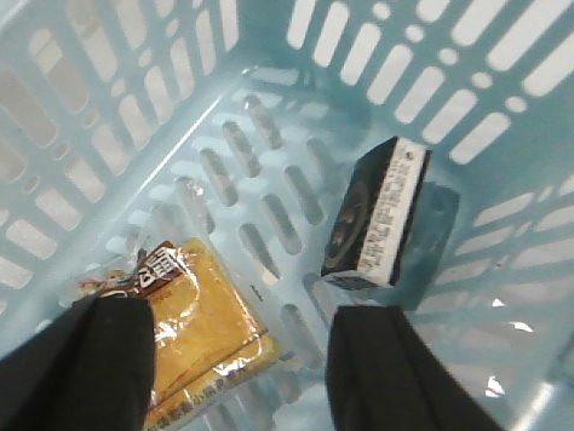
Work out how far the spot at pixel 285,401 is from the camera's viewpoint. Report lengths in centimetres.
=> 32.0 cm.
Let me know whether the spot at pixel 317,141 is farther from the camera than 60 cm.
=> No.
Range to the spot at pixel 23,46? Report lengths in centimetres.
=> 19.5 cm.
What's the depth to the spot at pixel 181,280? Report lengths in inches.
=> 11.3 in.
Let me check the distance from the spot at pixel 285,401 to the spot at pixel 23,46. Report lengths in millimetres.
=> 218 mm.
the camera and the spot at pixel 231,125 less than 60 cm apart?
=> Yes.
